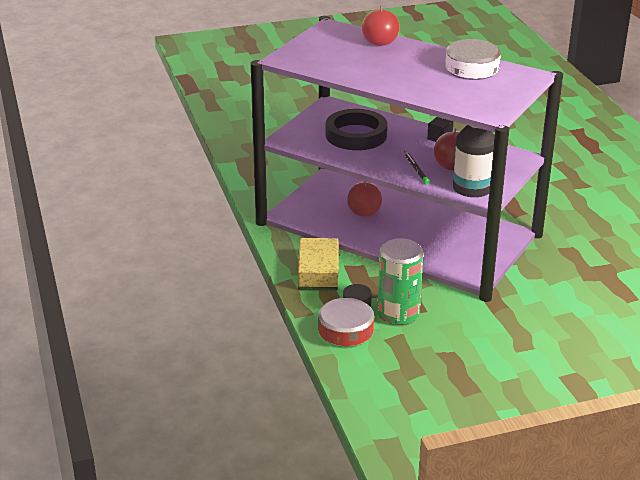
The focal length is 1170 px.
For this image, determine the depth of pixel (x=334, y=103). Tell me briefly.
Looks like 2.09 m.
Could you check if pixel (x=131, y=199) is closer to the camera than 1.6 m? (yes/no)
no
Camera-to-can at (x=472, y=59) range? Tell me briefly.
I'd estimate 1.81 m.
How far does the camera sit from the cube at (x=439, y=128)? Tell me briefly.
I'd say 1.95 m.
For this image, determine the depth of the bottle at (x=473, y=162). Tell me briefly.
The camera is 1.79 m from the bottle at (x=473, y=162).
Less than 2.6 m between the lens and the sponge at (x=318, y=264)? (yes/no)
yes
